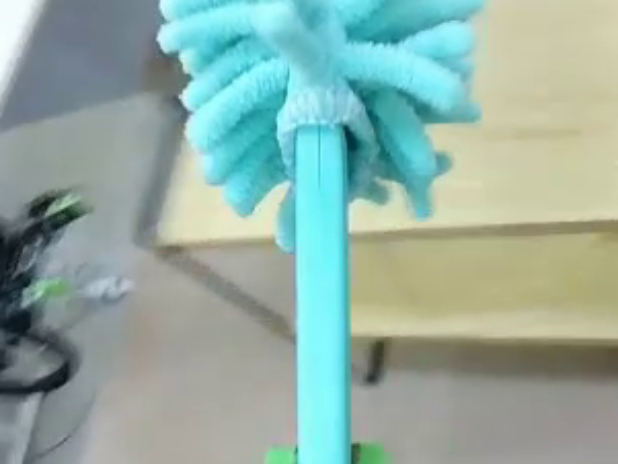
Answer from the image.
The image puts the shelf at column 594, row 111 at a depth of 0.37m.
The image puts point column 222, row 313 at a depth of 0.90m.
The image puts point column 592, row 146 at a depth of 0.37m.
